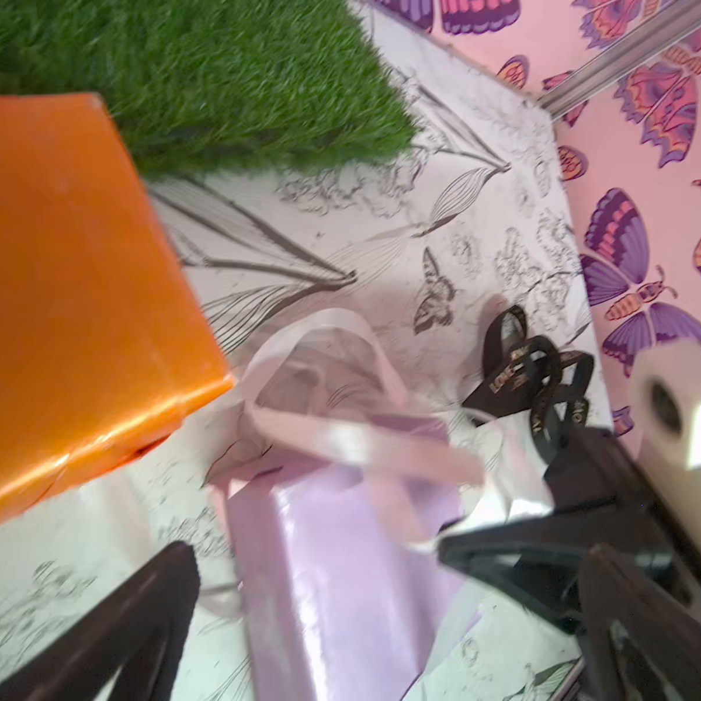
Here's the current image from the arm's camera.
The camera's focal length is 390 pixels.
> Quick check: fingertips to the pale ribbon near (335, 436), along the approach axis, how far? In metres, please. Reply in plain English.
0.101 m in the pointing direction.
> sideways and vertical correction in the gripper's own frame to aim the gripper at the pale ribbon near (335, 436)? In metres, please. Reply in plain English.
Move the gripper 0.030 m left and 0.046 m down.
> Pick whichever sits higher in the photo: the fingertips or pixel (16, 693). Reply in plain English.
The fingertips are higher in the photo.
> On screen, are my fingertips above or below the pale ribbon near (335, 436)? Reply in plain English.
The fingertips appear below the pale ribbon near (335, 436) in the camera image.
